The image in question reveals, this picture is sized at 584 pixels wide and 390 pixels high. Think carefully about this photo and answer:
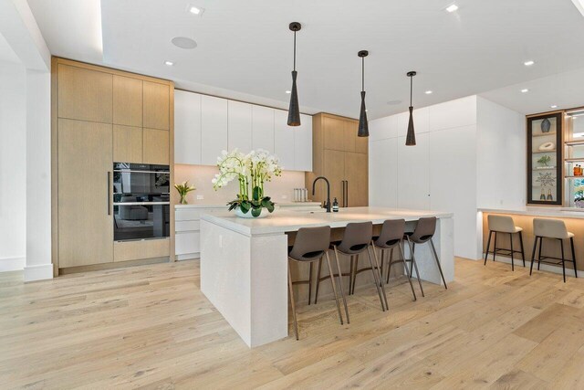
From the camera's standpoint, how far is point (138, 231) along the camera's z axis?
4406 millimetres

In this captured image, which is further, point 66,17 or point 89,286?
point 89,286

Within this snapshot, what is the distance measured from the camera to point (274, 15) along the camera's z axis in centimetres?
277

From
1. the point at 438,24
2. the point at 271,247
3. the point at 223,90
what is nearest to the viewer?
the point at 271,247

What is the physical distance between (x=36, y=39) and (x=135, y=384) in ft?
11.6

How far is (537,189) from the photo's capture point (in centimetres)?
640

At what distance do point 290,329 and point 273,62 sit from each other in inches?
122

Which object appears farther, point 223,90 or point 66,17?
point 223,90

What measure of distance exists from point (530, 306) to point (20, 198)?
21.6 ft

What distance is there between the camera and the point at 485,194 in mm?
5281

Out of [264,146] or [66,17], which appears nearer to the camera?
[66,17]

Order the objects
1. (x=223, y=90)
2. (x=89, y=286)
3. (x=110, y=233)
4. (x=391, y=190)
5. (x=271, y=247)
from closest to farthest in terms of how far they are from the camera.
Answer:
(x=271, y=247), (x=89, y=286), (x=110, y=233), (x=223, y=90), (x=391, y=190)

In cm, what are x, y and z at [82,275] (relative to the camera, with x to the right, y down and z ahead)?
(-280, 107, 398)

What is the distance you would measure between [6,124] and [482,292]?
6655 mm

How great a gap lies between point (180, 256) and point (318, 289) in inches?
104

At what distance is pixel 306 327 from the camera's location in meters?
2.56

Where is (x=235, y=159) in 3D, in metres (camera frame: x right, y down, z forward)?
(-0.52, -0.33, 2.75)

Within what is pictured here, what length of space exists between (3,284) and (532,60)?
704cm

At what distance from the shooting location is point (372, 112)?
20.7 ft

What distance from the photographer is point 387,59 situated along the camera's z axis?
3.71 metres

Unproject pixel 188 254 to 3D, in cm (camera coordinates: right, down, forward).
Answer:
(-170, 98, 489)

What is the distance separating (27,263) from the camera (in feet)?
12.2

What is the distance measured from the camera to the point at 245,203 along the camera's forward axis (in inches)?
109
